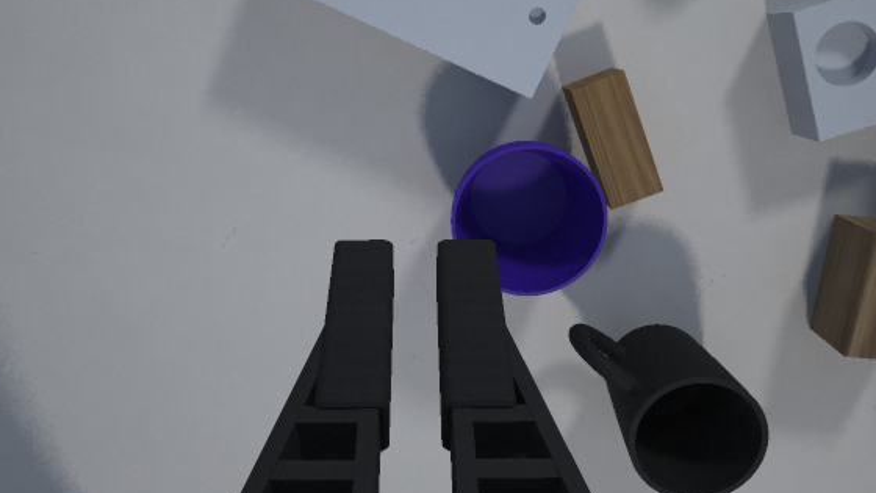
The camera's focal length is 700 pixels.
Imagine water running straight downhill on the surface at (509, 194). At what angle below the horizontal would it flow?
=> about 0°
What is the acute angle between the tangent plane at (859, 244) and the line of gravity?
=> about 0°
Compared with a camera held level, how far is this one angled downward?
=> about 73°
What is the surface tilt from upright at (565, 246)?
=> about 13°
